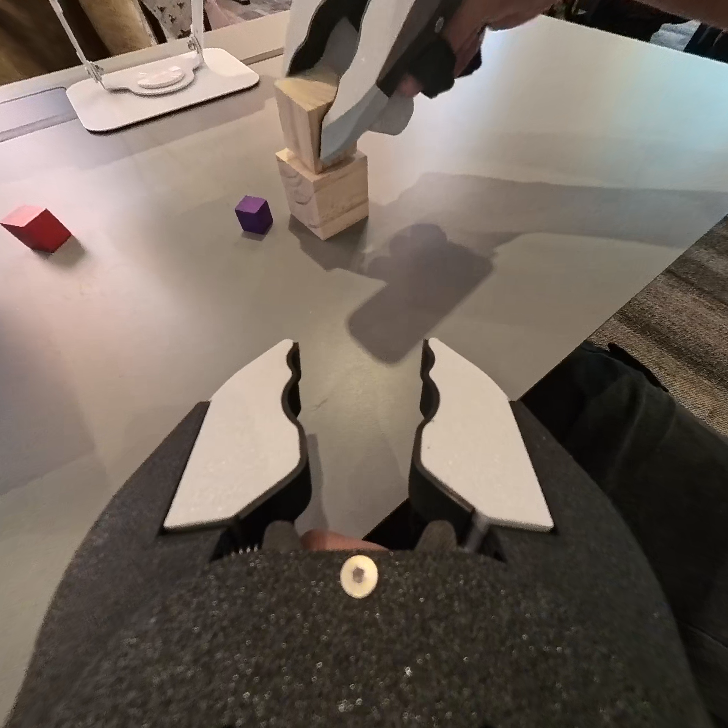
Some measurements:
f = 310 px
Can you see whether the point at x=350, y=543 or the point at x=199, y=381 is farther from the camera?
the point at x=199, y=381
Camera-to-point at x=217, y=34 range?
512 mm
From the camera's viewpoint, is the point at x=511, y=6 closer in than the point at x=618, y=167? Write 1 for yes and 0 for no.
1
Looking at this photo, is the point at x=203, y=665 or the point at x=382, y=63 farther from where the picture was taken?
the point at x=382, y=63
